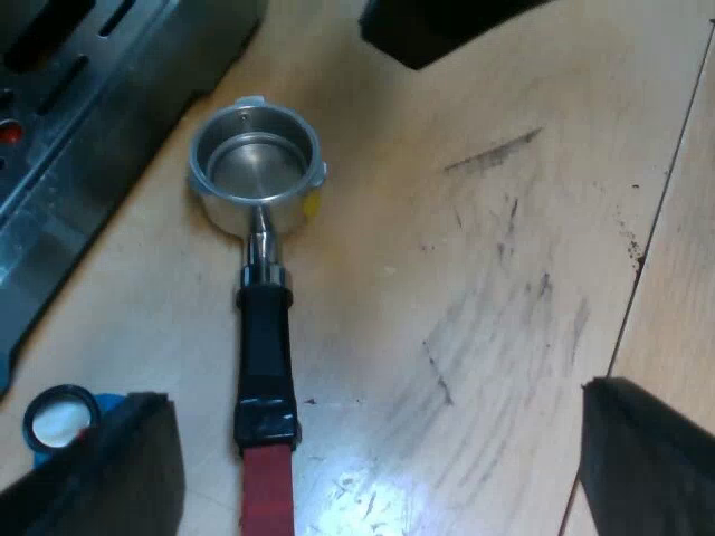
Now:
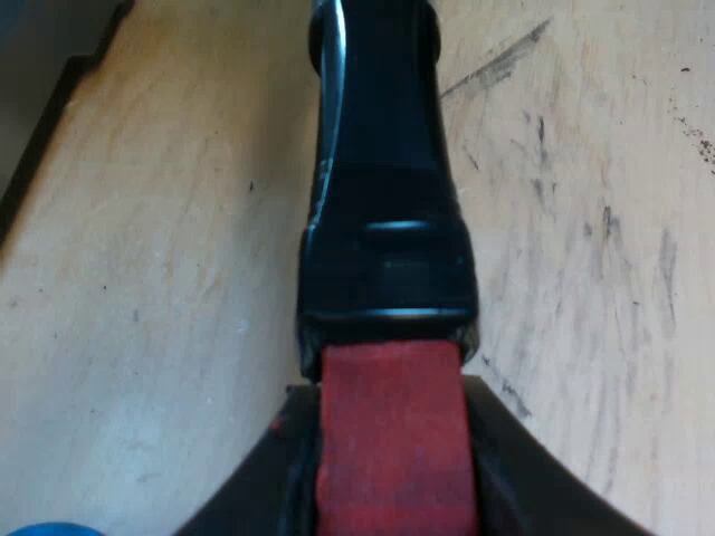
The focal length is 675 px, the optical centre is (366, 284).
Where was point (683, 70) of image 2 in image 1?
[633, 186]
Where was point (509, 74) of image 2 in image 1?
[502, 162]
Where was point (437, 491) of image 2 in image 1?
moved
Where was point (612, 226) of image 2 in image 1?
[547, 288]
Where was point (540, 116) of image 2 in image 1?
[516, 198]
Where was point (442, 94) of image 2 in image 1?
[450, 166]
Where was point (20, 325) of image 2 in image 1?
[121, 266]
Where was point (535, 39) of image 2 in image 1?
[528, 141]
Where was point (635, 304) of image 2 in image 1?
[547, 346]
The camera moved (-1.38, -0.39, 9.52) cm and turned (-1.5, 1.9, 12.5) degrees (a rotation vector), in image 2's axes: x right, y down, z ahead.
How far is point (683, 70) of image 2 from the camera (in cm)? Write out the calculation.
In image 1: (633, 186)
Lens distortion: small
Without the rotation = (633, 186) rotated by (1.5, -1.9, -12.5) degrees = (580, 116)
Parallax in x = 580 - 683 = -103 px
Pixels from centre = 580 - 366 = 214 px
Depth = (focal length × move right - pixels from centre × move ahead) / parallax = (675 × (-1.38) - 214 × 9.52) / (-103) = (-931.5 - 2037.28) / (-103) = -2968.78 / (-103) = 28.8 cm
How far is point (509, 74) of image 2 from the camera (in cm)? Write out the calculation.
In image 1: (502, 162)
Lens distortion: small
Without the rotation = (502, 162) rotated by (1.5, -1.9, -12.5) degrees = (448, 120)
Parallax in x = 448 - 509 = -61 px
Pixels from centre = 448 - 366 = 82 px
Depth = (focal length × move right - pixels from centre × move ahead) / parallax = (675 × (-1.38) - 82 × 9.52) / (-61) = (-931.5 - 780.64) / (-61) = -1712.14 / (-61) = 28.1 cm
